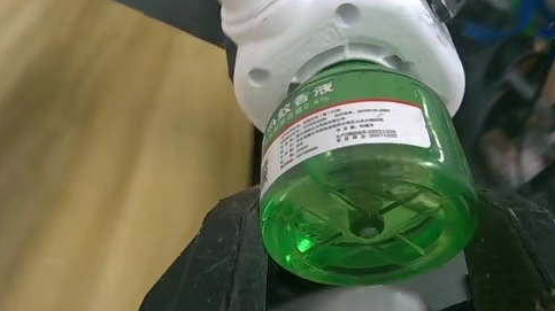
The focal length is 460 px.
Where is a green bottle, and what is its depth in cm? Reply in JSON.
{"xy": [369, 203], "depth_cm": 8.2}
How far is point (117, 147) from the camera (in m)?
0.42
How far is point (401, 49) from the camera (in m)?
0.10
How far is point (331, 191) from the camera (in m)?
0.08
